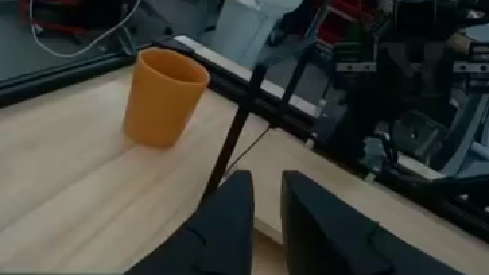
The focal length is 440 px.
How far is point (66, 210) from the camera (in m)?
0.390
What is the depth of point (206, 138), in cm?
60.9
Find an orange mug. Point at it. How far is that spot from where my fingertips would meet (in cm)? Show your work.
Where the fingertips would meet: pixel (271, 194), depth ≈ 11.0 cm
Orange mug: pixel (160, 119), depth ≈ 51.1 cm
Ahead = object depth - fingertip depth = 51.1 - 11.0 = 40.1 cm
Right of the fingertips ≈ -9.1 cm
Down from the fingertips ≈ -1.8 cm
Total distance = √(ahead² + right² + down²) = √(40.1² + (-9.1)² + (-1.8)²) = 41.2 cm
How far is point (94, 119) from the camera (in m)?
0.539
